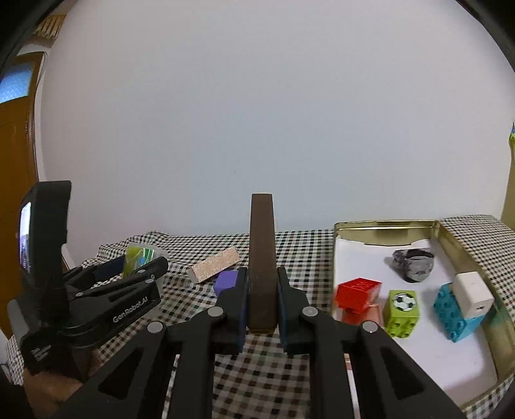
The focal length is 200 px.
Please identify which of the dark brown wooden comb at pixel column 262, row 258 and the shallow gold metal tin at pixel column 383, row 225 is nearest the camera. The dark brown wooden comb
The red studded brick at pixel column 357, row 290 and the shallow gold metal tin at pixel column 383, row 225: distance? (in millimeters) 184mm
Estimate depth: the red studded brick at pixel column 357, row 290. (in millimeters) 150mm
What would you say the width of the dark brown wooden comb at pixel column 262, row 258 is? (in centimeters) 1.6cm
